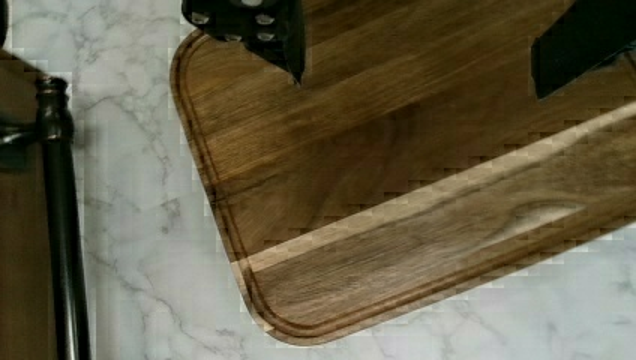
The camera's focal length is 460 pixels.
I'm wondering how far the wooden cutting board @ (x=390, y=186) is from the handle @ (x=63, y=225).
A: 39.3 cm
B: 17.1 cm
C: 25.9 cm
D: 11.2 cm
C: 25.9 cm
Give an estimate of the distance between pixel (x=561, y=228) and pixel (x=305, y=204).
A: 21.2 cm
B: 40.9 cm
A: 21.2 cm
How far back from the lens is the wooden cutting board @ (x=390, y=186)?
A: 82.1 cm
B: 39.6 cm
B: 39.6 cm
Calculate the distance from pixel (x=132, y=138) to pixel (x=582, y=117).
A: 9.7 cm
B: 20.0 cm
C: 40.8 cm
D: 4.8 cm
C: 40.8 cm
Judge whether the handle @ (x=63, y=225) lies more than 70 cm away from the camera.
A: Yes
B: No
B: No
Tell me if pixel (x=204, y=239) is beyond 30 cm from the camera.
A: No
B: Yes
B: Yes
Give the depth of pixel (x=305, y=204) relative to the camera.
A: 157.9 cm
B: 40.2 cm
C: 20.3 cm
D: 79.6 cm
B: 40.2 cm
